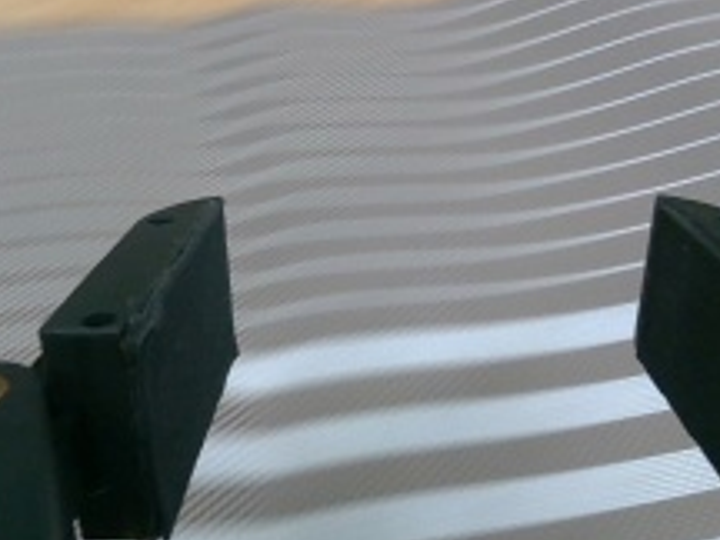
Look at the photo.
Compare the depth of the spot at pixel [55, 171] and the spot at pixel [241, 45]. Which is farther?
Answer: the spot at pixel [241, 45]
What's the depth of the spot at pixel [338, 5] in this frame (cm)? A rough figure will do.
Answer: 29 cm
How far from the camera would you say the spot at pixel [561, 451] is (cm)? A rough figure will do.
Answer: 19 cm
What's the camera's distance to the spot at pixel [261, 211] (cm)? A rough figure will do.
Answer: 23 cm
Please report the distance between the lens and the spot at pixel [491, 418]. [cm] A rough figure will do.
Answer: 19 cm
What depth would a depth sensor at the camera report for the spot at pixel [318, 155] (cm)? A rough figure will do.
Answer: 24 cm
